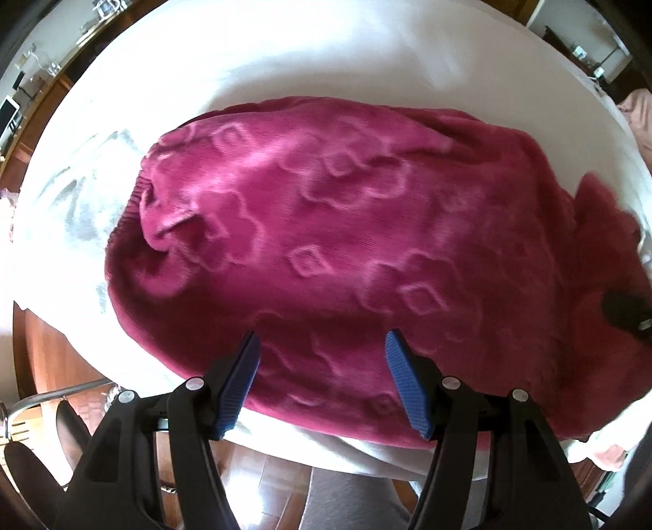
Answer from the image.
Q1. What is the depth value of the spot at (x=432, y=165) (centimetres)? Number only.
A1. 17.7

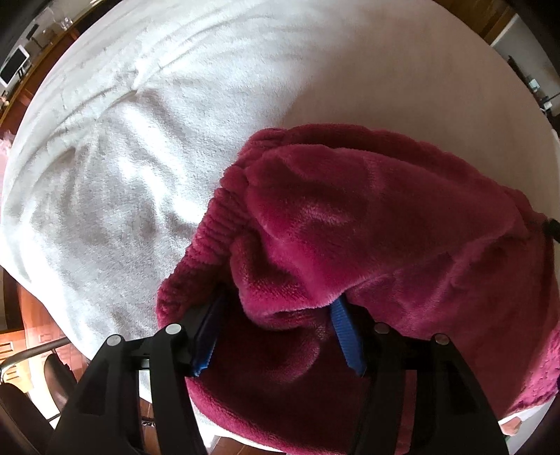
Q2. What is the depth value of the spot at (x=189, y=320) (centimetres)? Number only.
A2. 7.9

